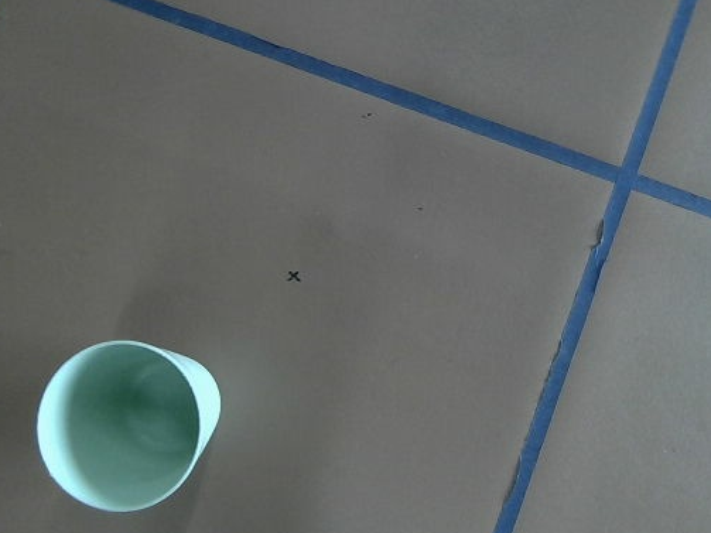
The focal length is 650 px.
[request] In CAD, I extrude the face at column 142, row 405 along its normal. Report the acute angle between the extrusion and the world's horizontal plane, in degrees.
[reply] 76 degrees
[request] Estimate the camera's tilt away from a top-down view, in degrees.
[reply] 5 degrees
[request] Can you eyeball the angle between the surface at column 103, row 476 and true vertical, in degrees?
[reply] 5 degrees
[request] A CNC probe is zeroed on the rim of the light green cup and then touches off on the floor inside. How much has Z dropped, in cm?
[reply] 8 cm
